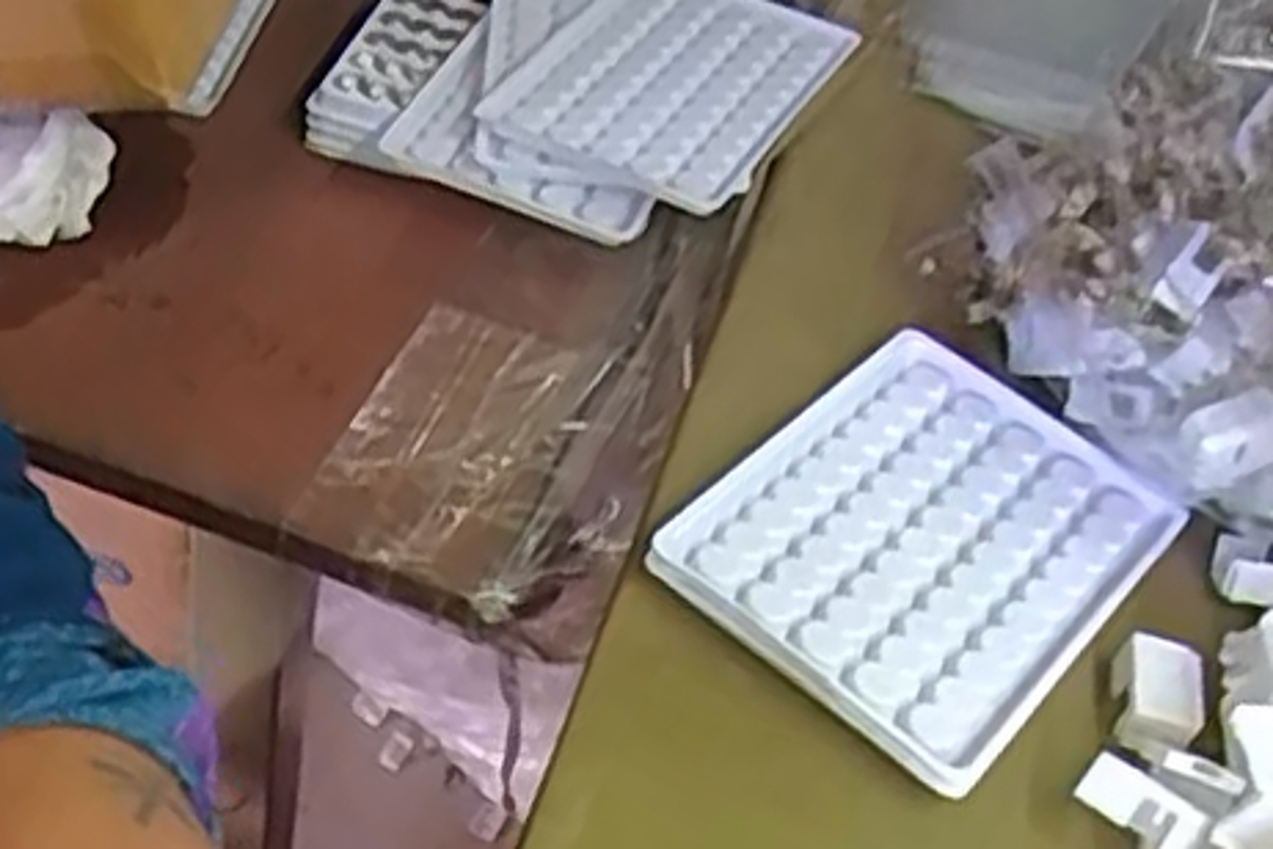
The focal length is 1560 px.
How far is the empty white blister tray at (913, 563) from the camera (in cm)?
40.8
